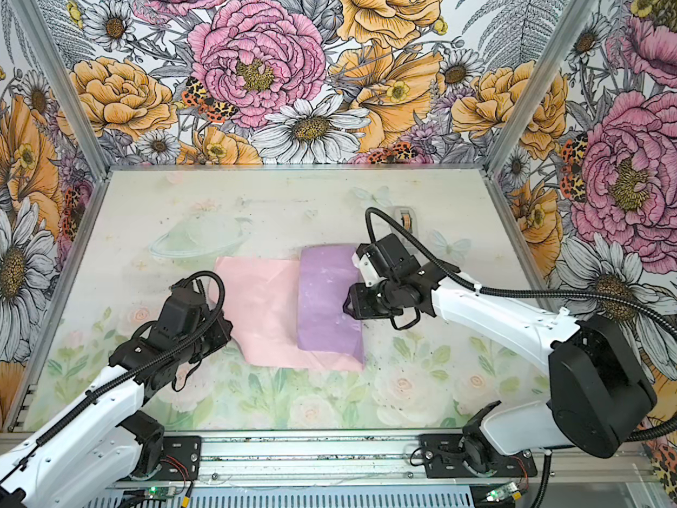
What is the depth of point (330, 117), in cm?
115.4
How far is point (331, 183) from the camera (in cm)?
123.2
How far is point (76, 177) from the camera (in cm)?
115.5
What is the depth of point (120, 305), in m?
0.961
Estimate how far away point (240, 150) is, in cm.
124.9
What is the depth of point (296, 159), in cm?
128.0
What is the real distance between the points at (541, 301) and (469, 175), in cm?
42.2
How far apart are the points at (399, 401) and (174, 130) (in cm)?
89.1
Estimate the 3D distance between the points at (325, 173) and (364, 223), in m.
0.509
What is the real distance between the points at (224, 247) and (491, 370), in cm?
66.6
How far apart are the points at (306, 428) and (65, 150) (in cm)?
89.9
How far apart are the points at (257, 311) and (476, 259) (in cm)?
56.9
